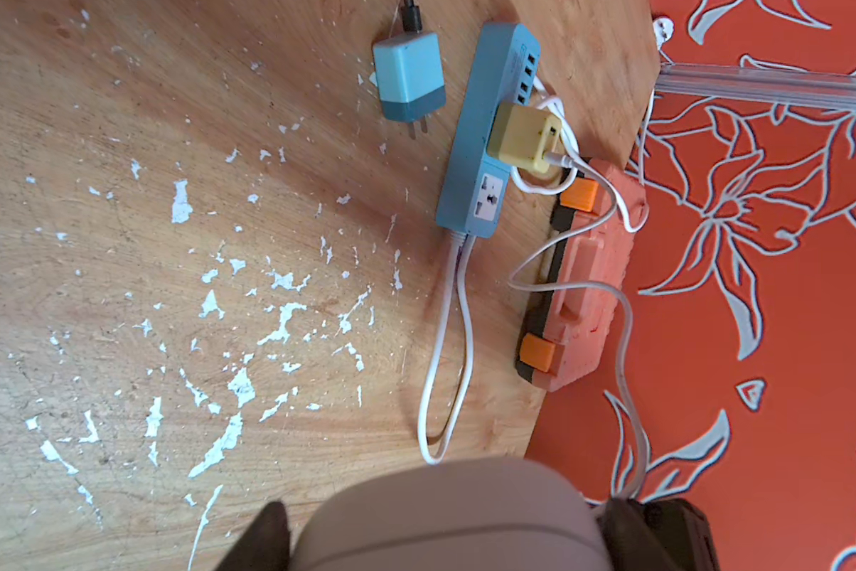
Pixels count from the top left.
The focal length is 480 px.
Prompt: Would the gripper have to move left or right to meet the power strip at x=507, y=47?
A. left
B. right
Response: B

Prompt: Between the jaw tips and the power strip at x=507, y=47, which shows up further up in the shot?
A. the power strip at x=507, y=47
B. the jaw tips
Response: A

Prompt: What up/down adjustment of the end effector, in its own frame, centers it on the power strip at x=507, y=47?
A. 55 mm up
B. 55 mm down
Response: A

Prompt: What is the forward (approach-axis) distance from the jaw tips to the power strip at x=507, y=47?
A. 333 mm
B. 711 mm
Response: A

